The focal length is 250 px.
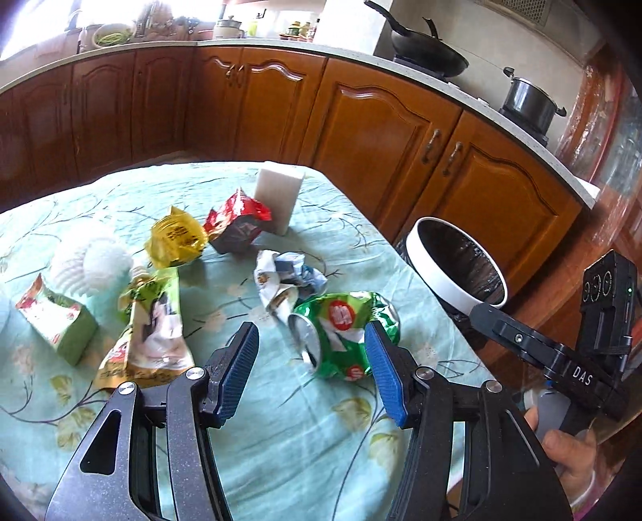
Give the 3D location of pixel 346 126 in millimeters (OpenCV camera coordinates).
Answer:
(118, -441, 702)

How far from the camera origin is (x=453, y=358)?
23.0cm

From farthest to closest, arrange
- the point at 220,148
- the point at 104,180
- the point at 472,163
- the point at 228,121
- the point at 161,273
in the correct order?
the point at 220,148 → the point at 228,121 → the point at 472,163 → the point at 104,180 → the point at 161,273

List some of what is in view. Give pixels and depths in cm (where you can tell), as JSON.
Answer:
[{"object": "black bag liner", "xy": [452, 273]}, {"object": "pale green flowered cloth", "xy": [281, 433], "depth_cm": 14.5}, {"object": "white rectangular block", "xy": [279, 200], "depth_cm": 26.9}, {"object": "yellow crinkled wrapper", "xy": [177, 239], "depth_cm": 19.6}, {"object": "crushed green aluminium can", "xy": [341, 333], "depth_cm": 18.9}, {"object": "white foam fruit net", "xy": [94, 265]}]

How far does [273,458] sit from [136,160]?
1540mm

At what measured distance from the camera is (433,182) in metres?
0.627

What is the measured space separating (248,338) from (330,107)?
811mm

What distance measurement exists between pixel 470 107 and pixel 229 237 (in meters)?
0.655

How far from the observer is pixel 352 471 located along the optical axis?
13.2 centimetres

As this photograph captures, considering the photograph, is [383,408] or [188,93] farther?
[188,93]

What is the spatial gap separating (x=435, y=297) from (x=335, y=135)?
65.3 cm

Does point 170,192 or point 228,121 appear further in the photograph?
point 228,121

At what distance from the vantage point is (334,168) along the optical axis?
804 millimetres

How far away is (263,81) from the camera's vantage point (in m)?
0.784

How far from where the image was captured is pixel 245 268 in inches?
9.78

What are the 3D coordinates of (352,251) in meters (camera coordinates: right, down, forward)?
(0.056, -0.016, 0.314)

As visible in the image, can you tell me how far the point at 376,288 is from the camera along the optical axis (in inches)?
10.91

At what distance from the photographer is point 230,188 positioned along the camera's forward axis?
348mm
